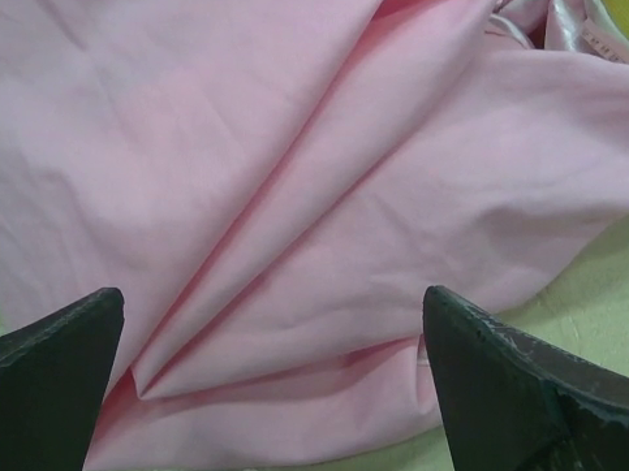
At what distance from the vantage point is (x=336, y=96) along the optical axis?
0.169 m

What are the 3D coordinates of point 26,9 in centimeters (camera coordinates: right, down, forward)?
(-11.0, -8.6, 18.5)

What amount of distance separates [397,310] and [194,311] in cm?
7.2

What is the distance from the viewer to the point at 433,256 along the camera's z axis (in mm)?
179

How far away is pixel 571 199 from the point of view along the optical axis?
7.20 inches

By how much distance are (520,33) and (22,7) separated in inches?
8.64

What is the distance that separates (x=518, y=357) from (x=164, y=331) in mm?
126

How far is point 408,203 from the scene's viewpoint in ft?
0.582

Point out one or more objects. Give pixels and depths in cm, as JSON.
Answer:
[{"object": "pillowcase", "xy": [306, 158], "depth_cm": 17.2}]

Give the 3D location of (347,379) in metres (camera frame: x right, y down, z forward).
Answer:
(0.012, 0.056, 0.200)

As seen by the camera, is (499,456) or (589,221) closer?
(499,456)

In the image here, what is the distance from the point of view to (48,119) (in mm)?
184

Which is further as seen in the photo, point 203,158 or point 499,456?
point 203,158

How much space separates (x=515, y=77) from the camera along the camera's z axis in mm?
188

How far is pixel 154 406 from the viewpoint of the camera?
0.195 meters

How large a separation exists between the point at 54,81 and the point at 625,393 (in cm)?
20.0

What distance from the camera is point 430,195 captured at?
177 millimetres
